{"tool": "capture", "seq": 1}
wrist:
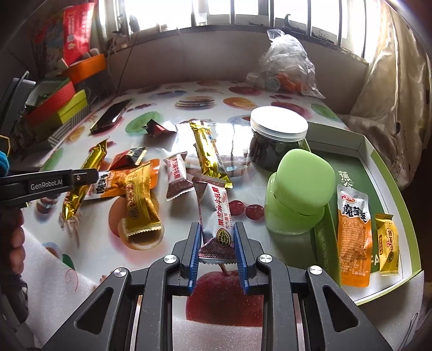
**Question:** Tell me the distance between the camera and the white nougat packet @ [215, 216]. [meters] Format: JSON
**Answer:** {"answer_m": 0.115}

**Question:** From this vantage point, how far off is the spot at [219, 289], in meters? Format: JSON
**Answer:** {"answer_m": 0.115}

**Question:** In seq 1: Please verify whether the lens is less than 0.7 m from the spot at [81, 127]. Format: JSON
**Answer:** {"answer": true}

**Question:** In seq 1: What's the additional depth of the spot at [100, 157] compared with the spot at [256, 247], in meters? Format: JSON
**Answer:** {"answer_m": 0.087}

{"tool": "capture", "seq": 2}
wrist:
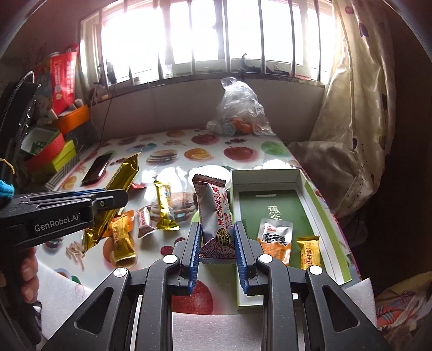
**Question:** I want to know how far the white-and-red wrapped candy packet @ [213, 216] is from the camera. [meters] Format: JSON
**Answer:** {"answer_m": 0.115}

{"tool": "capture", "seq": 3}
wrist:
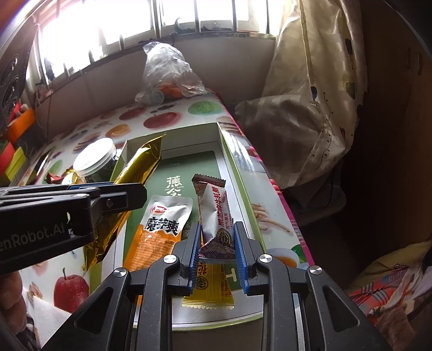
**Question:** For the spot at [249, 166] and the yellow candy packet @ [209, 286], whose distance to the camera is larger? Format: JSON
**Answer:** {"answer": "spot at [249, 166]"}

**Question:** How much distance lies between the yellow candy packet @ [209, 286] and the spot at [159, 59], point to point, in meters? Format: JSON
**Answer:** {"answer_m": 0.499}

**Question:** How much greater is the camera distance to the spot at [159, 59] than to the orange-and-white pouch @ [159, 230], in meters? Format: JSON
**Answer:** {"answer_m": 0.187}

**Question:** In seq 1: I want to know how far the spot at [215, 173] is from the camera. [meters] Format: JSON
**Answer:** {"answer_m": 0.175}

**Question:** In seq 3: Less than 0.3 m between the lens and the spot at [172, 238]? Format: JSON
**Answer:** {"answer": true}

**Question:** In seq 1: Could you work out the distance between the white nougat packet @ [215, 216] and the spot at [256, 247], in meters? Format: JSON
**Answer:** {"answer_m": 0.038}

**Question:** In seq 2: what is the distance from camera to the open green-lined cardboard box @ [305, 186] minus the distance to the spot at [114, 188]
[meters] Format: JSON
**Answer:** {"answer_m": 0.135}

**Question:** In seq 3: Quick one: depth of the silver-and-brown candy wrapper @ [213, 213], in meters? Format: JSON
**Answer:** {"answer_m": 0.116}

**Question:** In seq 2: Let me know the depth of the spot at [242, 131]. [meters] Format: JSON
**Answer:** {"answer_m": 0.553}

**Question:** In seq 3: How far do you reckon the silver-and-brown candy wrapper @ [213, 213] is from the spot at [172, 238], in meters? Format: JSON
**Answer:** {"answer_m": 0.060}

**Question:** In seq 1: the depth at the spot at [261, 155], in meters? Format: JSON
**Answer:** {"answer_m": 0.191}

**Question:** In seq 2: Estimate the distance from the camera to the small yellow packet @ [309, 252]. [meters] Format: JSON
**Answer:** {"answer_m": 0.185}

